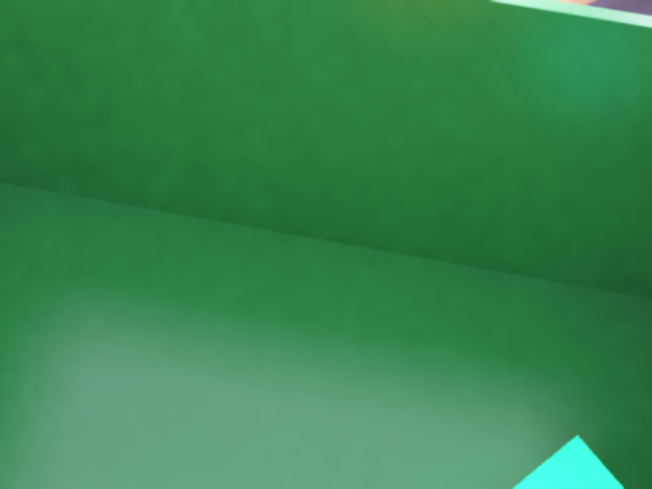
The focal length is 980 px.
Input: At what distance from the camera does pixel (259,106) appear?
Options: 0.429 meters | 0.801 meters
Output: 0.429 meters
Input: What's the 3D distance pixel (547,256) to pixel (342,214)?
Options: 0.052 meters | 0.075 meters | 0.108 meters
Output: 0.108 meters
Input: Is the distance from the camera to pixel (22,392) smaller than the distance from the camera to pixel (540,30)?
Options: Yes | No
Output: No
